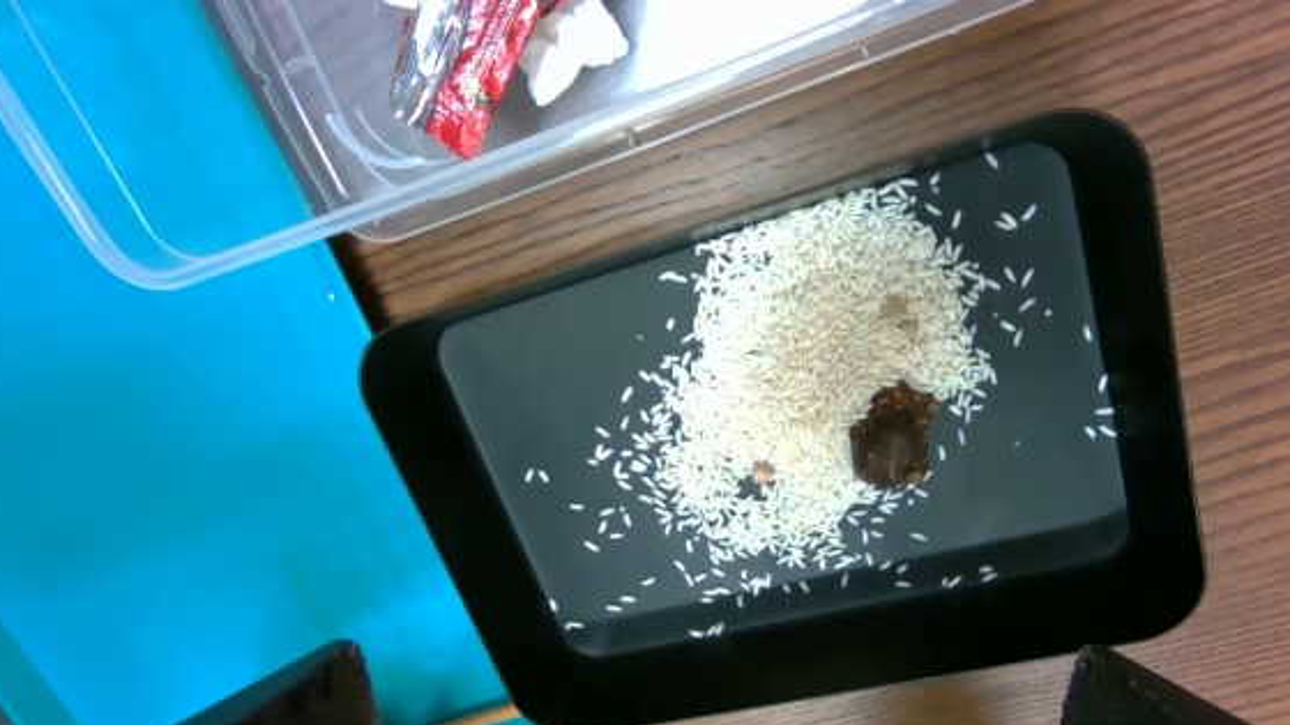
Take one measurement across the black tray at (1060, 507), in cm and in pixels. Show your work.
Real span ≈ 28.3 cm
Opposite edges: (457, 582), (1174, 351)
Apparent span = √((1174 - 457)² + (582 - 351)²) = 753 px
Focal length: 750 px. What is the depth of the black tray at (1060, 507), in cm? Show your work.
Distance = focal length · real span / apparent span = 750 · 28.3 / 753 = 28.2 cm
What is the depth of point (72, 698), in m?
0.408
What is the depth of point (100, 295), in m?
0.323
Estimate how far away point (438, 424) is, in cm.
31.1
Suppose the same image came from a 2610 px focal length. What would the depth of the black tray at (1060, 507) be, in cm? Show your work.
Distance = focal length · real span / apparent span = 2610 · 28.3 / 753 = 98.1 cm
